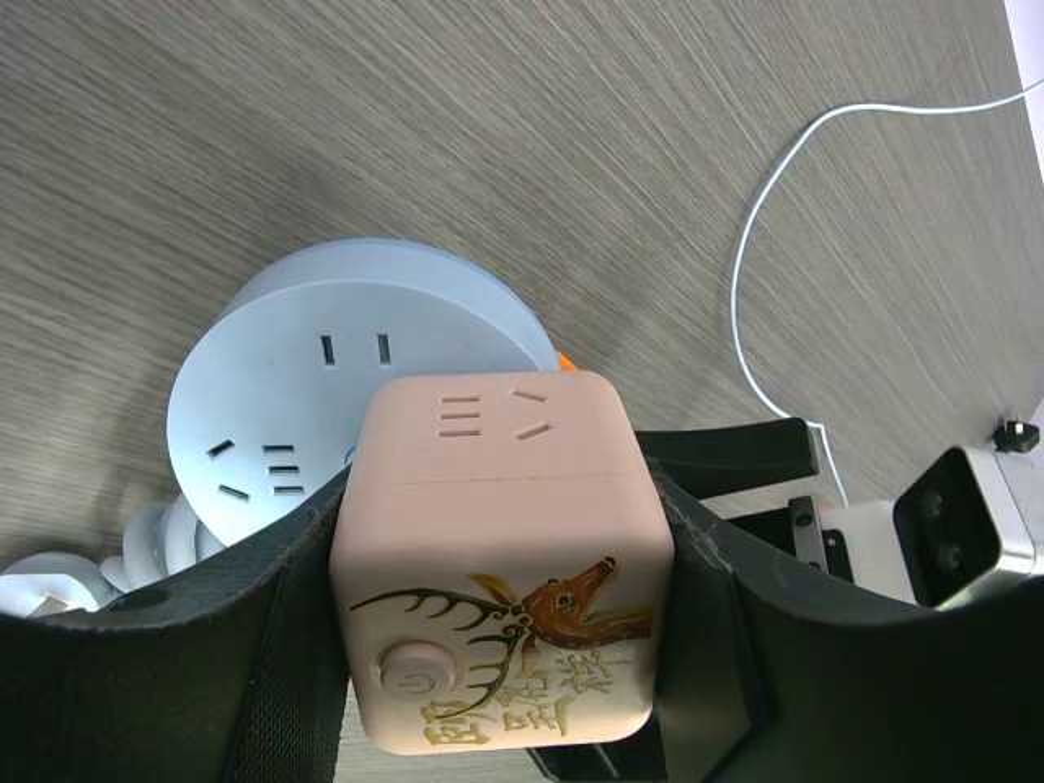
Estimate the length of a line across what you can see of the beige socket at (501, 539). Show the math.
Physical size ≈ 7.4 cm
Endpoints: (494, 375), (510, 747)
Size in the image = √((510 - 494)² + (747 - 375)²) = 372 px
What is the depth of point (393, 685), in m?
0.109
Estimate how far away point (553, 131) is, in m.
0.264
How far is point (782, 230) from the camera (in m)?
0.374
